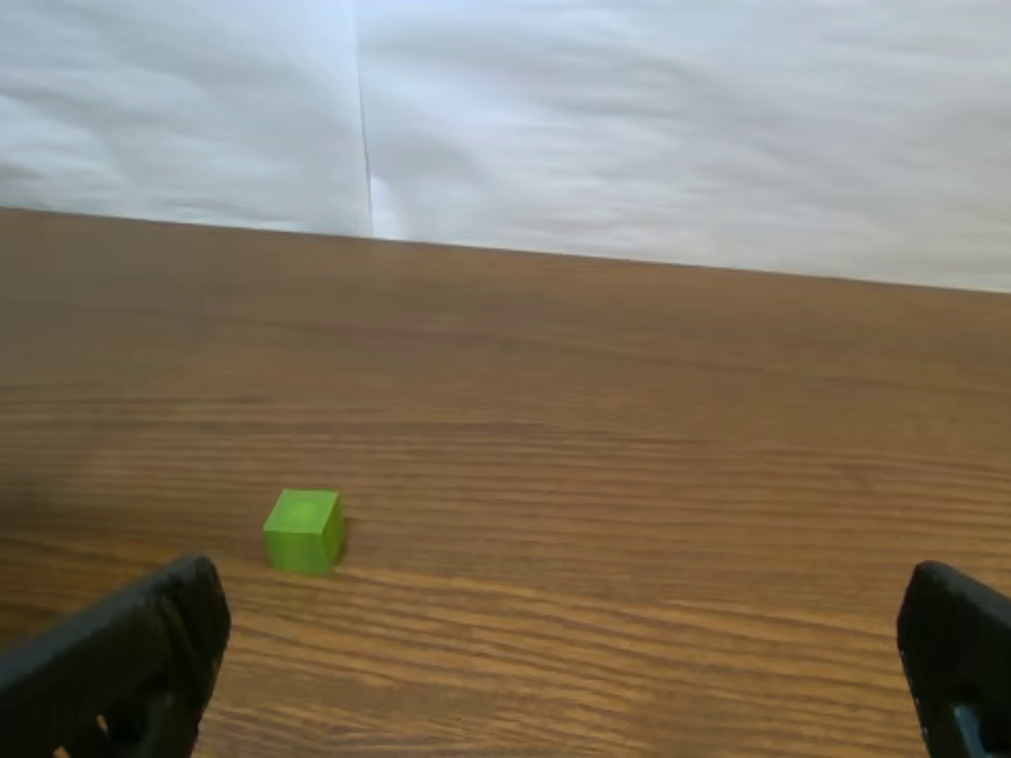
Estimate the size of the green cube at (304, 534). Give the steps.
Physical span: about 3.6 cm
Edge pixels: (304, 491), (304, 571)
Span in the image = 571 - 491 = 80 px
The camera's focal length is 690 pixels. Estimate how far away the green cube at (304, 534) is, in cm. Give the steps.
Distance from the camera = focal length * physical span / span in the image = 690 * 3.6 / 80 = 31.1 cm
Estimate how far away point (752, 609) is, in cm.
31.1
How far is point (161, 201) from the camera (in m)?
0.649
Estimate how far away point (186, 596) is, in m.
0.089
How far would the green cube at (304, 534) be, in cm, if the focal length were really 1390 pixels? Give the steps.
Distance from the camera = focal length * physical span / span in the image = 1390 * 3.6 / 80 = 62.5 cm
